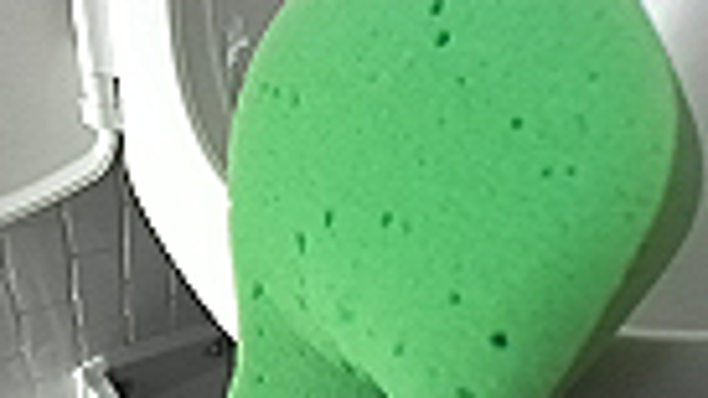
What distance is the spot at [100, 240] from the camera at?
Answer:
~0.723 metres
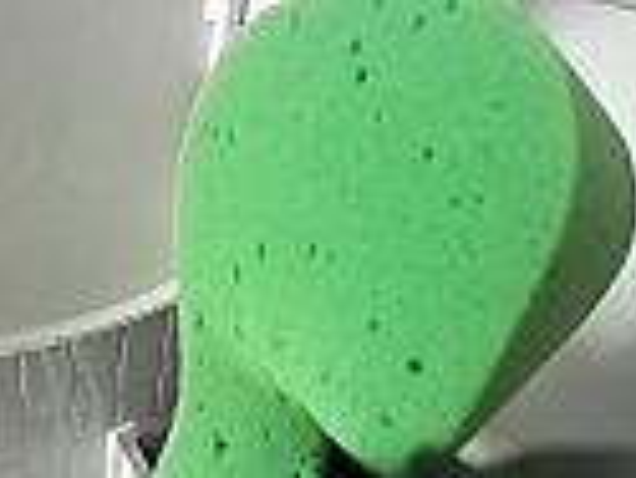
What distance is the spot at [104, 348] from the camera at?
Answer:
~0.749 metres
